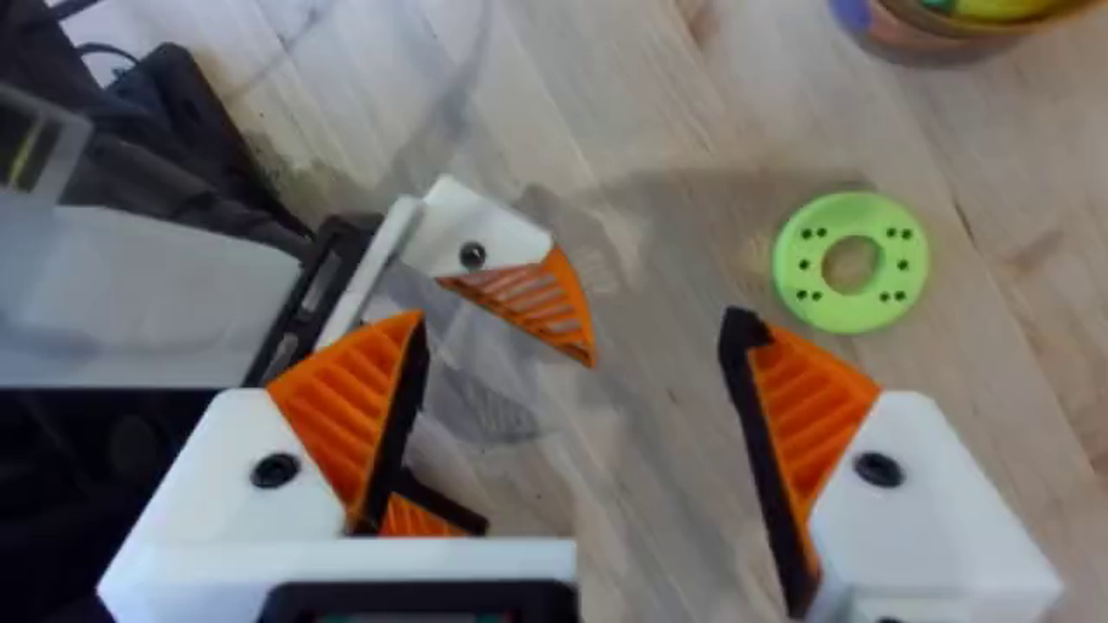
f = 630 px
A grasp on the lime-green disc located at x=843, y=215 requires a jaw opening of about 9 centimetres.
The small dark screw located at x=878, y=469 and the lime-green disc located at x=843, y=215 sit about 30 centimetres from each other.
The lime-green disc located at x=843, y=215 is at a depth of 38 centimetres.
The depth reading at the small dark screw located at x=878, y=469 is 11 centimetres.
